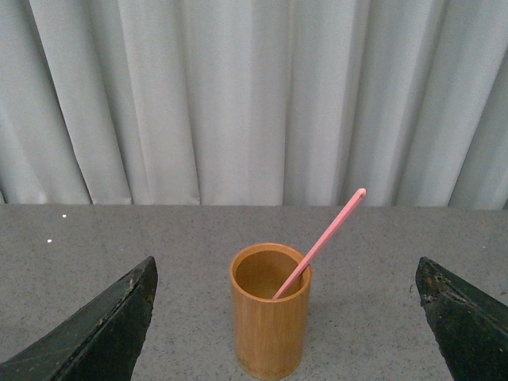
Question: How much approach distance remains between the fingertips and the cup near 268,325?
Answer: That'd be 11.6 centimetres.

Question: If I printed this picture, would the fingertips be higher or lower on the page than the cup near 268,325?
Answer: The fingertips are higher in the picture.

